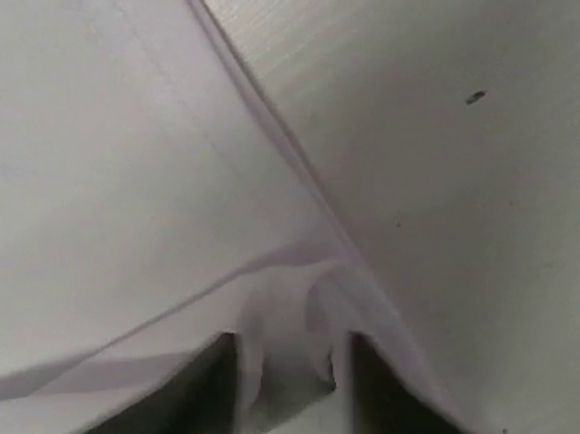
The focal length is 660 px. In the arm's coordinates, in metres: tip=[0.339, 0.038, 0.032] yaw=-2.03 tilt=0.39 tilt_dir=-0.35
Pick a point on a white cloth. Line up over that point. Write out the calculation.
White cloth: at (37, 116)
Going straight down, the gripper lands at: (300, 302)
Error right in the picture ~ -0.057 m
Error up in the picture ~ 0.048 m
Picture right, in the arm's axes = (cos(yaw), sin(yaw)) = (cos(-2.03), sin(-2.03)) = (-0.443, -0.896)
Picture up, in the arm's axes = (-sin(yaw), cos(yaw)) = (0.896, -0.443)
Move = error right * picture right + error up * picture up = -0.057 * (-0.443, -0.896) + 0.048 * (0.896, -0.443) = (0.068, 0.030) m
New position = tip + move = (0.339, 0.038) + (0.068, 0.030) = (0.407, 0.068) m
Distance to move = sqrt(0.068**2 + 0.030**2) = 0.074 m
Lined up before the move (within 0.02 m)? 0.074 >= 0.02, so no
